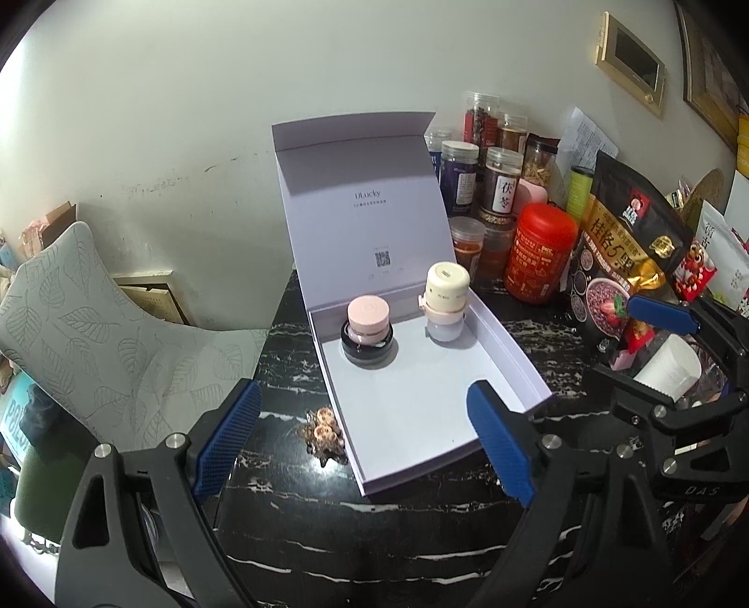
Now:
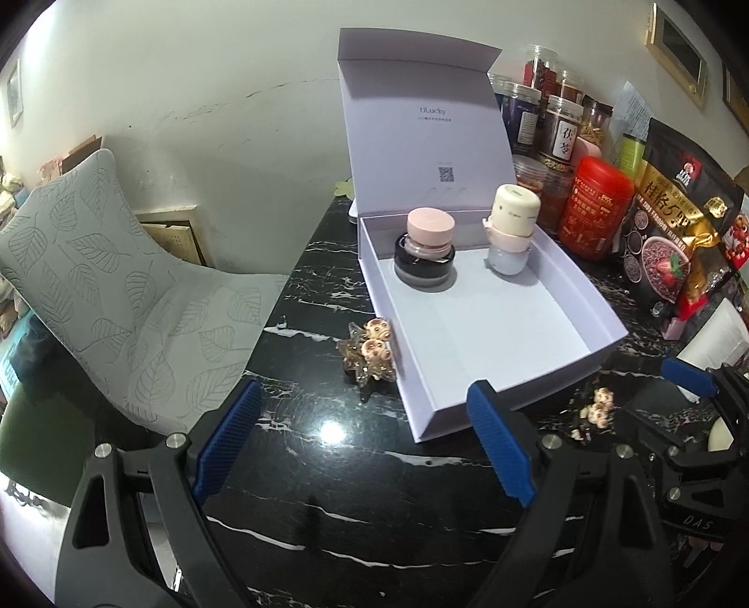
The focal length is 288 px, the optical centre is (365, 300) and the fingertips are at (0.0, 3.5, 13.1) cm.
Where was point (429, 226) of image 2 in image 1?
[366, 318]
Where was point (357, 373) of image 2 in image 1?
[314, 450]
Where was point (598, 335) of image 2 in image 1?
[529, 395]
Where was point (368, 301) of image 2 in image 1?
[322, 382]
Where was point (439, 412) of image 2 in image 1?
[369, 482]
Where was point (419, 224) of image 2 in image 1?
[357, 317]
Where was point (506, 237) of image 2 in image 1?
[438, 315]
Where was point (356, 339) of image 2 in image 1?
[311, 422]
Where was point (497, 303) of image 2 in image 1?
[433, 374]
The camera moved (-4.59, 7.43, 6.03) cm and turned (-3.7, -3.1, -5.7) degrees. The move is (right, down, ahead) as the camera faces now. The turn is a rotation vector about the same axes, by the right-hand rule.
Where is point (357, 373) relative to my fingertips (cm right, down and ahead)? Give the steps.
Match in image 1: (314, 450)
Lens distortion: too large to triangulate
Depth ≈ 21.0 cm
Right of the camera ≈ -0.6 cm
Down from the camera ≈ 5.5 cm
From the fingertips = (right, down, depth) - fingertips = (-0.6, 5.5, 21.0) - (0.0, 3.5, 13.1) = (-0.6, 2.0, 7.9) cm
Would closing now pinch that exact spot? no
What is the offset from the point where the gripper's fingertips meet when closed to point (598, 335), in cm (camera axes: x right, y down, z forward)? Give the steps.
Match in image 1: (529, 395)
Lens distortion: too large to triangulate
Depth ≈ 22.6 cm
Right of the camera ≈ 24.3 cm
Down from the camera ≈ 3.7 cm
From the fingertips = (right, down, depth) - fingertips = (24.3, 3.7, 22.6) - (0.0, 3.5, 13.1) = (24.3, 0.2, 9.5) cm
Would closing now pinch that exact spot? no
